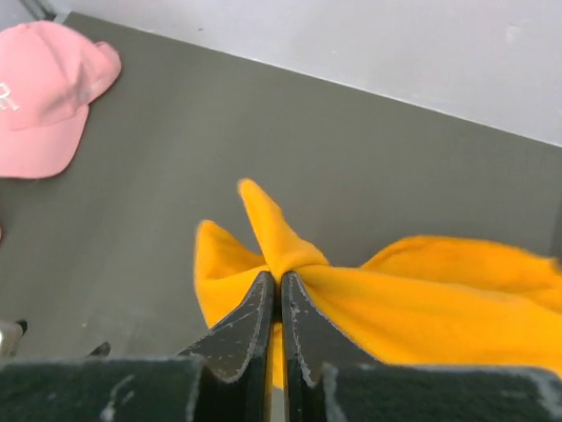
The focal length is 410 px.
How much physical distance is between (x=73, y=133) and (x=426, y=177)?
541 millimetres

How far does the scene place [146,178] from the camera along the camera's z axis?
0.625 m

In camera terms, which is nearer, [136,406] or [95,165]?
[136,406]

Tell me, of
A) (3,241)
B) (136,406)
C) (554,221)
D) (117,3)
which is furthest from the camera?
(117,3)

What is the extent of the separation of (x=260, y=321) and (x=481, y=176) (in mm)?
566

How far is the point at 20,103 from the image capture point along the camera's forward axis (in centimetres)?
60.2

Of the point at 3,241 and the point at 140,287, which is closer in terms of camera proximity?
the point at 140,287

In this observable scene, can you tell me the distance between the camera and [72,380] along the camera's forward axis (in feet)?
0.107

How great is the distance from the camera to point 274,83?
66.4 centimetres

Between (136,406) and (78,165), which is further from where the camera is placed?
(78,165)

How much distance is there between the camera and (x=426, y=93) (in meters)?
0.595

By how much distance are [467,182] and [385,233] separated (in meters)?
0.140

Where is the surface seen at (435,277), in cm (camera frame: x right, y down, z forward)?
(18.6, 8.0, 48.9)

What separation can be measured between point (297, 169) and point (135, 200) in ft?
0.798

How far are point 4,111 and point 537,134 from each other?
2.525 ft

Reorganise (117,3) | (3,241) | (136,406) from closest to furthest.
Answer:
(136,406) → (3,241) → (117,3)

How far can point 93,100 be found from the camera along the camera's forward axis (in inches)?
26.85

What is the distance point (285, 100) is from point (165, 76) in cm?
20.7

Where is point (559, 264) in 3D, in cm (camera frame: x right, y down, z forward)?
(36.3, 7.0, 52.3)

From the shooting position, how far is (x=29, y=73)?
595mm

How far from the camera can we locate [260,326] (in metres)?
0.092

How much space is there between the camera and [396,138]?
61.0cm

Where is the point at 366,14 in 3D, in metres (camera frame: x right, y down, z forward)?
(0.106, -0.243, 0.511)
